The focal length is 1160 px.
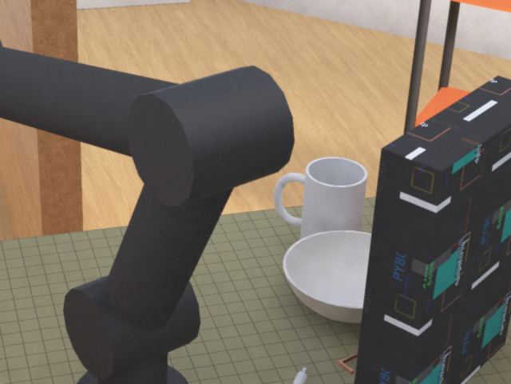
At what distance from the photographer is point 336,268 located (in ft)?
4.27

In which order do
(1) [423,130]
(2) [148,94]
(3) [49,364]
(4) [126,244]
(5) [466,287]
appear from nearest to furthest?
(2) [148,94] < (4) [126,244] < (1) [423,130] < (5) [466,287] < (3) [49,364]

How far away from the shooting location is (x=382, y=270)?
101.0 centimetres

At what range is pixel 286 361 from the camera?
1173 mm

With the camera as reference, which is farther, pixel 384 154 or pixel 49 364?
pixel 49 364

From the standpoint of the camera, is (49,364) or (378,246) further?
(49,364)

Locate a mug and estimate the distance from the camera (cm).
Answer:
[326, 198], 129.4 cm

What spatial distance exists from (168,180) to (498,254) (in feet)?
1.36

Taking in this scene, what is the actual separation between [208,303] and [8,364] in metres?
0.23

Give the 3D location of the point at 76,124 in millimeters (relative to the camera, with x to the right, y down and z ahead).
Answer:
(-142, -53, 921)

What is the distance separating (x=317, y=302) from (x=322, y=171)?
0.21m

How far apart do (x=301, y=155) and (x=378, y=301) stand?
7.127 ft

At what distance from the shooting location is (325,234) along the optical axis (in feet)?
4.27

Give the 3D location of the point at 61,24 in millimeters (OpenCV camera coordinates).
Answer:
(-316, -273, 1895)

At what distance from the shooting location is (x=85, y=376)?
1.08m

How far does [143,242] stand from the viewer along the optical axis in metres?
0.91

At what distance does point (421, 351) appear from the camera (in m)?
1.03

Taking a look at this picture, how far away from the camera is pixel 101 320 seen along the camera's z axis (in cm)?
97.0
